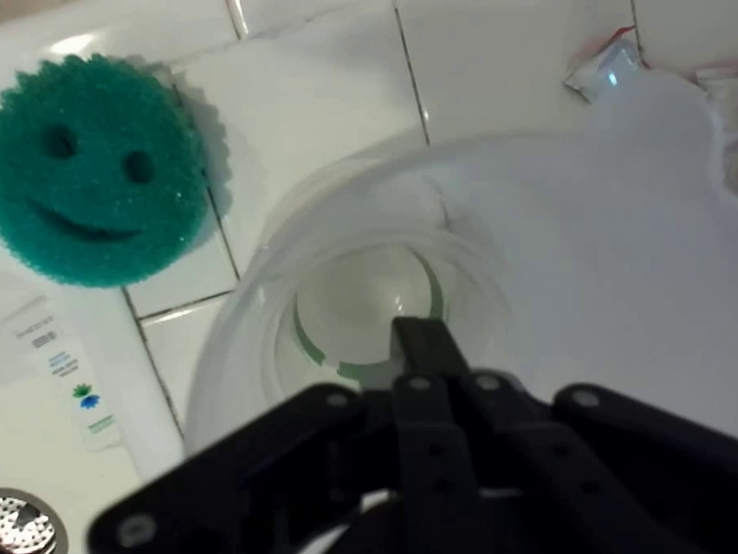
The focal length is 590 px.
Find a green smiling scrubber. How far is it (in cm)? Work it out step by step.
Position in the image: (89, 164)
Endpoints: (63, 61), (117, 285)
Size in the image = sqrt((117 - 63)^2 + (285 - 61)^2) = 230 px
Actual size ≈ 9.4 cm
Distance = focal length * actual size / size in the image = 590 * 9.4 / 230 = 24.1 cm
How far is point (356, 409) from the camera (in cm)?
11.9
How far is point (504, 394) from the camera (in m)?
0.123
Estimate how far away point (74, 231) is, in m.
0.257
